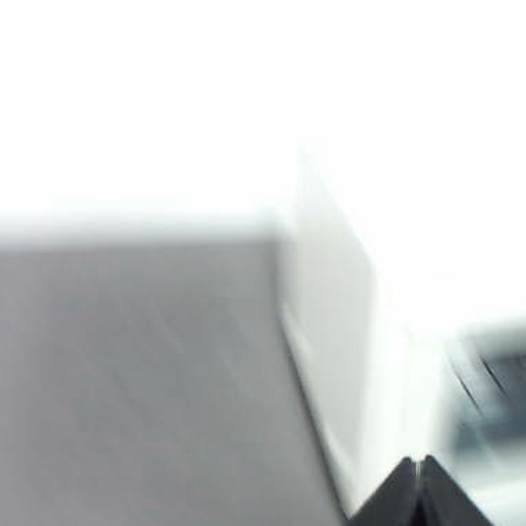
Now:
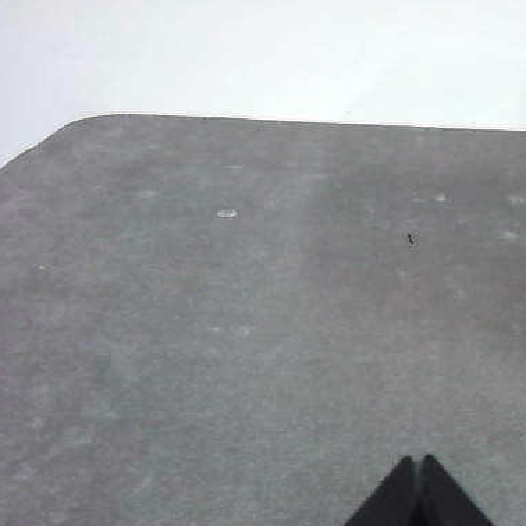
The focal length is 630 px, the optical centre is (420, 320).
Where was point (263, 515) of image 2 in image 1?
out of view
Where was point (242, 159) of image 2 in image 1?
out of view
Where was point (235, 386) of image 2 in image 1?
out of view
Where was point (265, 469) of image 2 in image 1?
out of view
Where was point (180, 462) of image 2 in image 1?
out of view
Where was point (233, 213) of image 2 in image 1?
out of view
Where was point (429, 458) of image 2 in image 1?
on the gripper
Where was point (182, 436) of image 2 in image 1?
out of view
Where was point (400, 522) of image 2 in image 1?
on the gripper
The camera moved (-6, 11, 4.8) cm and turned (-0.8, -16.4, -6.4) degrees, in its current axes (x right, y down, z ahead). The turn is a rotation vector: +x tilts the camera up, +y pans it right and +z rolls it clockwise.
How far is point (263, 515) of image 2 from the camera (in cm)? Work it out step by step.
In image 1: out of view, so can't triangulate
Depth by eye ≈ 25.5 cm
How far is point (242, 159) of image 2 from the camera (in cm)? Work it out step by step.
In image 1: out of view, so can't triangulate
Depth by eye ≈ 59.6 cm
